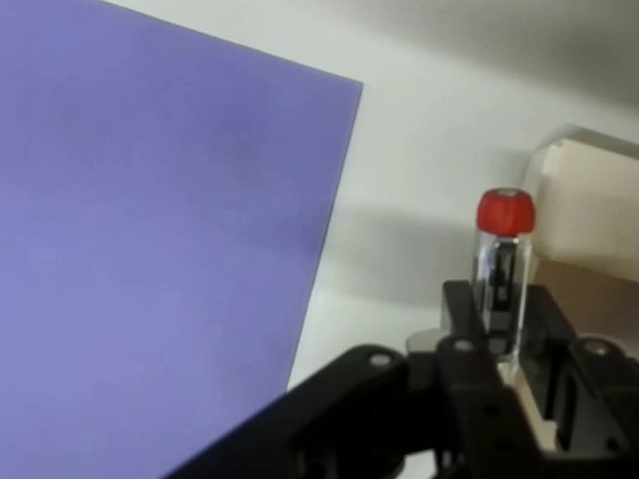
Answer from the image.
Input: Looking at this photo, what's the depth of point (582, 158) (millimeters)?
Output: 171
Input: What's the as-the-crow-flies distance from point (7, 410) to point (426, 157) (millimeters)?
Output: 166
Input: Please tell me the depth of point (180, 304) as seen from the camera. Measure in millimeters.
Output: 207
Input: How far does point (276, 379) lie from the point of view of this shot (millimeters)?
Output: 209
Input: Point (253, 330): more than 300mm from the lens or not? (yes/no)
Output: No
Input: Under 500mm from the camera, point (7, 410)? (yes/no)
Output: Yes
